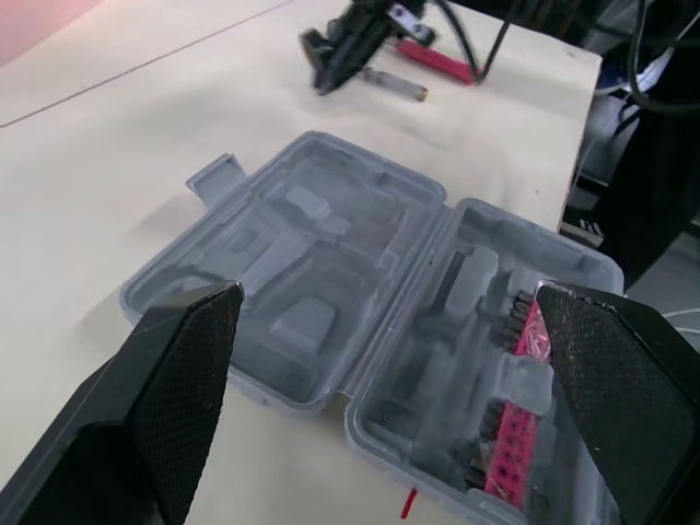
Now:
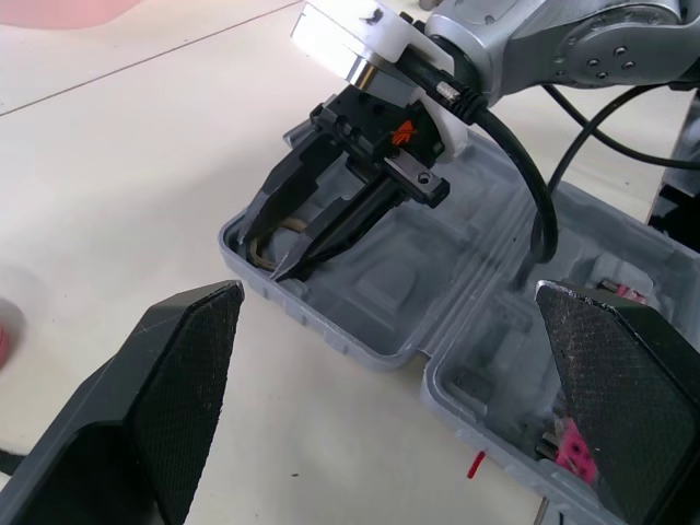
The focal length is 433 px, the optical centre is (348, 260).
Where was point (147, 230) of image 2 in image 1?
[40, 297]
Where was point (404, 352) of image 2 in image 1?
[323, 397]
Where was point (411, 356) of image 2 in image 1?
[331, 399]
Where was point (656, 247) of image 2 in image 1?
[567, 254]
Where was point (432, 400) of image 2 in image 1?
[354, 444]
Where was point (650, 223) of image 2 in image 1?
[561, 230]
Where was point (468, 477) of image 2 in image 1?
[402, 517]
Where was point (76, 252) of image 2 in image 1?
out of view
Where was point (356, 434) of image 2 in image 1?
[280, 492]
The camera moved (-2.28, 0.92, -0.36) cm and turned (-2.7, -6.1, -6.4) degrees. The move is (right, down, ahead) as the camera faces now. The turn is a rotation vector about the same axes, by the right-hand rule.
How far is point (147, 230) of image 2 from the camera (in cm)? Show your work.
In image 1: (40, 297)
Lens distortion: small
Without the rotation = (40, 297) rotated by (2.7, 6.1, 6.4) degrees = (104, 245)
Shift in x = 104 − 147 = -43 px
Pixels from centre = 104 − 348 = -244 px
Depth = (focal length × move right − pixels from centre × move ahead) ÷ shift = (433 × (-2.28) − (-244) × (-0.36)) ÷ (-43) = (-987.24 − 87.84) ÷ (-43) = -1075.08 ÷ (-43) = 25.0 cm
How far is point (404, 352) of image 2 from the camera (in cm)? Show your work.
In image 1: (323, 397)
Lens distortion: small
Without the rotation = (323, 397) rotated by (2.7, 6.1, 6.4) degrees = (355, 374)
Shift in x = 355 − 404 = -49 px
Pixels from centre = 355 − 348 = 7 px
Depth = (focal length × move right − pixels from centre × move ahead) ÷ shift = (433 × (-2.28) − 7 × (-0.36)) ÷ (-49) = (-987.24 − (-2.52)) ÷ (-49) = -984.72 ÷ (-49) = 20.1 cm
